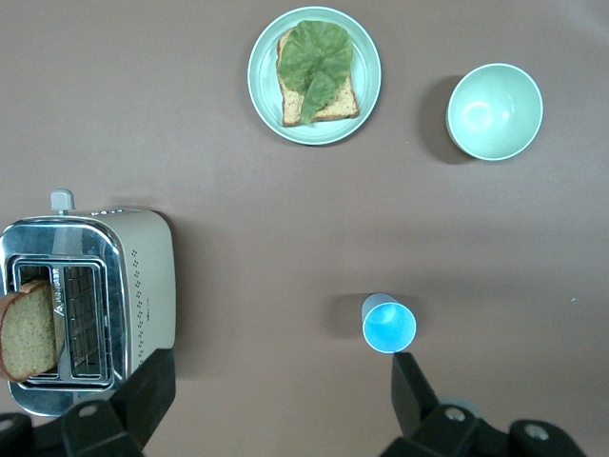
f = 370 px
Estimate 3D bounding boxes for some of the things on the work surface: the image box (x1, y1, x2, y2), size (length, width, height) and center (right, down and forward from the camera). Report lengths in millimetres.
1. mint green bowl: [446, 63, 543, 161], [130, 127, 45], [279, -172, 551] mm

